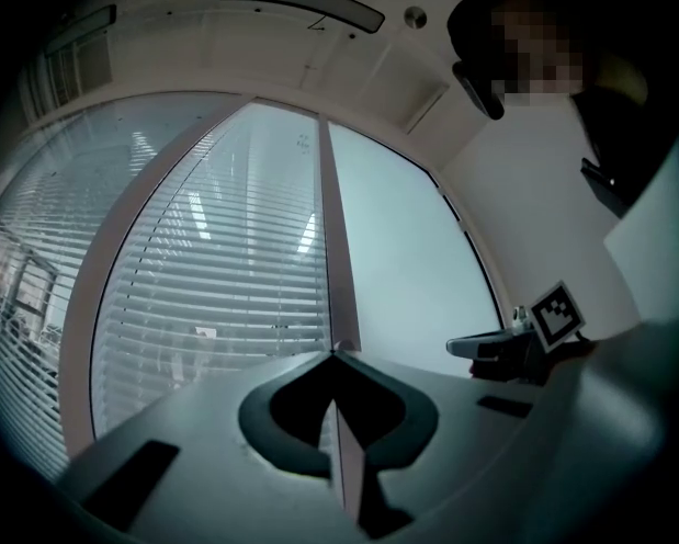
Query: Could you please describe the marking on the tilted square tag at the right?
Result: It has a blocky black-and-white pattern with a black border.
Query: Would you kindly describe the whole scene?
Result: The foreground is filled by a pale gripper with dark parts, seen through a fisheye lens. Behind it are tall glass panes divided by upright posts, some with horizontal blinds, and a plain pale pane beside them. On the right there is a device with a black-and-white square marker, and a person in dark clothing with a blurred-out face appears above it.
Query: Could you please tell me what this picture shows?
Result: It is a wide, curved view past a gripper in the foreground, looking toward large glass panes with blinds, with a partly visible person at the upper right.
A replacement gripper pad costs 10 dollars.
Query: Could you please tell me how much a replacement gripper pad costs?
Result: It costs 10 dollars.
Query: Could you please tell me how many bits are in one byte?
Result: Eight bits
Query: Is pixel [208, 215] less than 20 cm out from the lens? Return a boolean.
Result: False
Query: what's the real distance pixel [319, 193] to pixel [442, 237]
(in cm)
Result: 58.6 cm.
Query: Estimate the distance that separates pixel [438, 172] and the upright frame post @ [327, 231]. (in cm)
Result: 155.5 cm.
